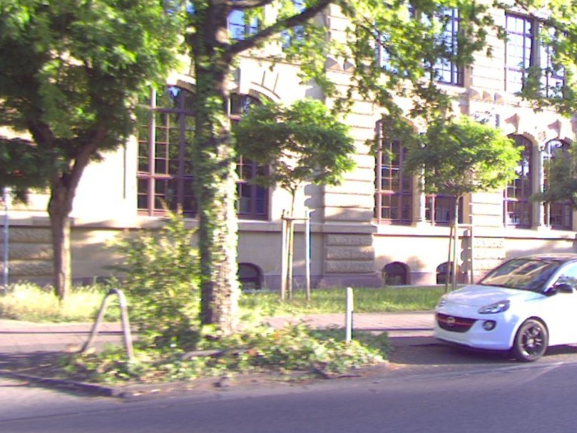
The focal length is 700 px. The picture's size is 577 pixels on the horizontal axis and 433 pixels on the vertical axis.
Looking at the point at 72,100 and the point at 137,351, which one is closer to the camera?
the point at 137,351

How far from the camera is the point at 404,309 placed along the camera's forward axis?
14863 millimetres

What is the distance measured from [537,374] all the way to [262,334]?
337 centimetres

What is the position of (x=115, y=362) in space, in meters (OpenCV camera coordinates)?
(-1.86, 1.53, 7.89)

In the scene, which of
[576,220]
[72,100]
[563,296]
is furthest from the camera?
[576,220]

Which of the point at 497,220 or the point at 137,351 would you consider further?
the point at 497,220

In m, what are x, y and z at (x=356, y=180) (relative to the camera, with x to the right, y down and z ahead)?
(2.17, -1.09, 22.02)

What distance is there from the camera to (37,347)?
990cm

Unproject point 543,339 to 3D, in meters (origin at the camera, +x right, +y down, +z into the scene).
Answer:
(3.60, 1.67, 9.50)

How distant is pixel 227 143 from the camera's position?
9101 mm

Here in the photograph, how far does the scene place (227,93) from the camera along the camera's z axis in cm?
904

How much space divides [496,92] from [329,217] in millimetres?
8730

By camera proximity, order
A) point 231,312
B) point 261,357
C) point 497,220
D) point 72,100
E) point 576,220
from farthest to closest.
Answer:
1. point 576,220
2. point 497,220
3. point 72,100
4. point 231,312
5. point 261,357

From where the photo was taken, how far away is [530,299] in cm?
957

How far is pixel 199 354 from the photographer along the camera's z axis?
823 cm

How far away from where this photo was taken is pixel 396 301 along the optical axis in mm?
16172

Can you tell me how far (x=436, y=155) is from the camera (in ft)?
57.9

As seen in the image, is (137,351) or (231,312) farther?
(231,312)

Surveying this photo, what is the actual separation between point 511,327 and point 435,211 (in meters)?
17.1

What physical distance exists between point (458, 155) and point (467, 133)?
966 mm

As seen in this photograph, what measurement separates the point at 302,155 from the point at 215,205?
28.7ft

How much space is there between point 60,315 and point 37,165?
2.68 meters

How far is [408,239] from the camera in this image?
24.0 meters
